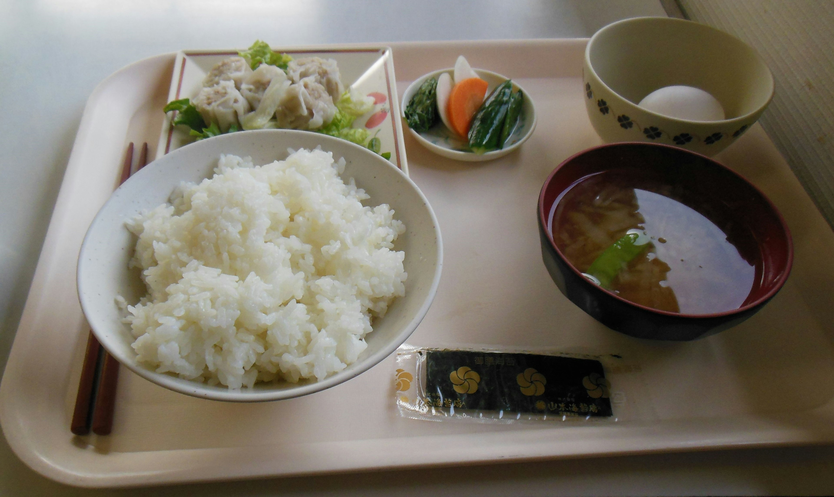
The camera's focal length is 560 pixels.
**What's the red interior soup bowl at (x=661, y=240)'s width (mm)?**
122 millimetres

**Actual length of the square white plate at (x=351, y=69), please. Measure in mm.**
148 millimetres

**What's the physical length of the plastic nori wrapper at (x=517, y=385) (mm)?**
111 millimetres

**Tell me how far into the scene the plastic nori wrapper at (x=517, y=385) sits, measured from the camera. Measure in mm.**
251 millimetres

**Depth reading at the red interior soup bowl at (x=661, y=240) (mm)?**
271 millimetres

